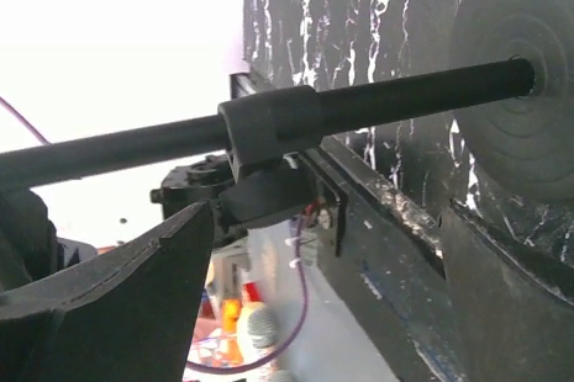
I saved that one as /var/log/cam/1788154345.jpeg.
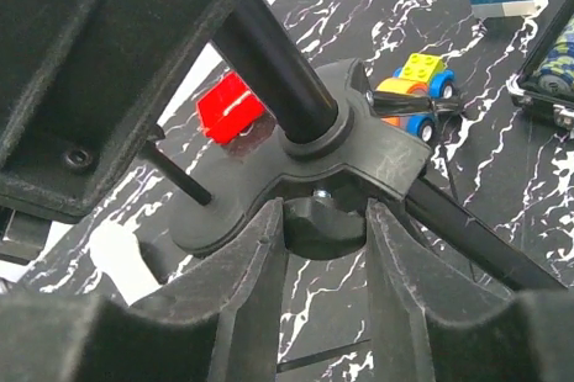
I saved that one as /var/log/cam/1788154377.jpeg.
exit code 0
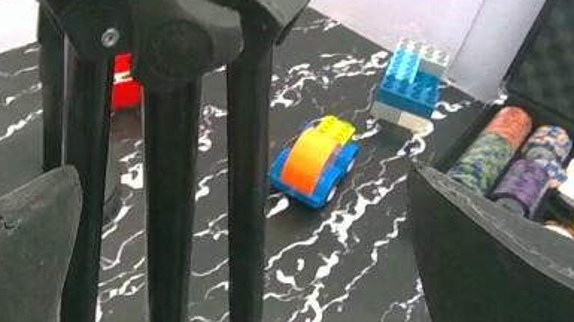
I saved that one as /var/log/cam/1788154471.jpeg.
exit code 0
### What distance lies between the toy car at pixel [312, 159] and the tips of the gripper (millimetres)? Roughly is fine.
370mm

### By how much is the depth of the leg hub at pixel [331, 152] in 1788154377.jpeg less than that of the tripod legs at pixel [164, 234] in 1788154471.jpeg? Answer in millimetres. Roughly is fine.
42mm

